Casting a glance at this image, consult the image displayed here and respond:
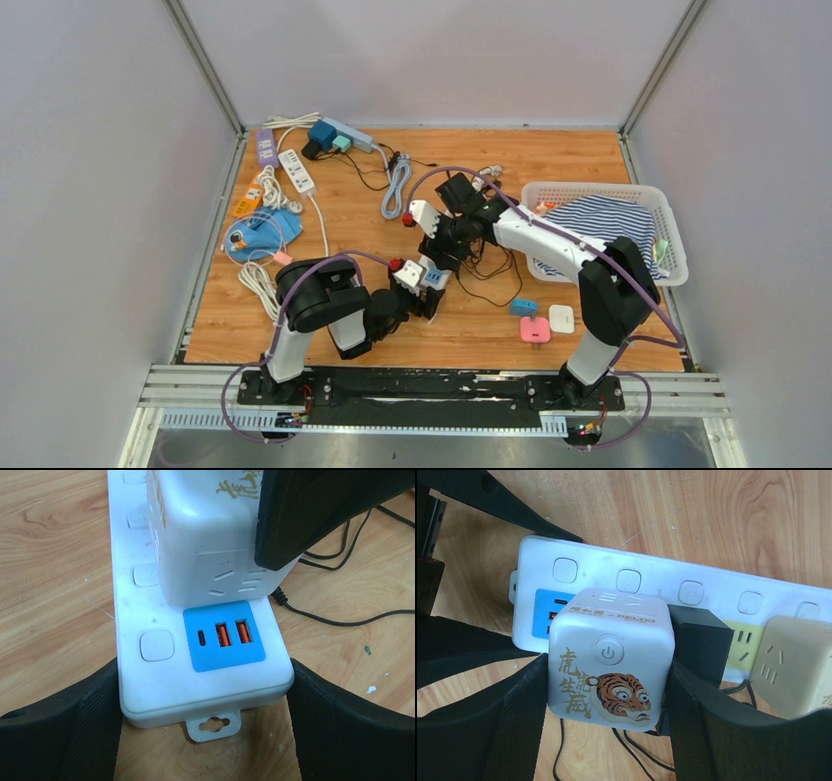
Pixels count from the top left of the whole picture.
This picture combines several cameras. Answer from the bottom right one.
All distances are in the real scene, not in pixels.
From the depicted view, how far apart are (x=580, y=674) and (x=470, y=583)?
13.7 cm

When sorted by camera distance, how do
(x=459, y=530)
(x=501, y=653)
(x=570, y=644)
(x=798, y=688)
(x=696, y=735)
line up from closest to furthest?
(x=696, y=735) < (x=570, y=644) < (x=798, y=688) < (x=501, y=653) < (x=459, y=530)

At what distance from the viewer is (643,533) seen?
0.665 ft

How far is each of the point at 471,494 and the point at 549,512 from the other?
79mm

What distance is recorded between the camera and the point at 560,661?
0.415 feet

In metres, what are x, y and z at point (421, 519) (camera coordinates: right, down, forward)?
(-0.098, -0.051, 0.131)

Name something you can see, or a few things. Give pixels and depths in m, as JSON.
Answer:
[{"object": "cube", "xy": [609, 655], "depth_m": 0.125}, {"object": "black plug", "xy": [700, 641], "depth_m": 0.144}]

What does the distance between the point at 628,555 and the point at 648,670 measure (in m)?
0.083

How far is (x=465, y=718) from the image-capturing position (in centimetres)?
6.6

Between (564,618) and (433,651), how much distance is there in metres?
0.082

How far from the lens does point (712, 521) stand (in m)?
0.202

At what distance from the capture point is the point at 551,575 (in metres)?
0.178

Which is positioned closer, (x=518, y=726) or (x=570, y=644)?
(x=518, y=726)

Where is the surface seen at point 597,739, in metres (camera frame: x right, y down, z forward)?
(-0.025, 0.105, 0.255)

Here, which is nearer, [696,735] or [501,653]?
[696,735]

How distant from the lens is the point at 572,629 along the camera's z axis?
0.122 meters

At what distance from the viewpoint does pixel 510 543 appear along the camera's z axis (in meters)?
0.201

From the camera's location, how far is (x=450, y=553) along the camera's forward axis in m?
0.201
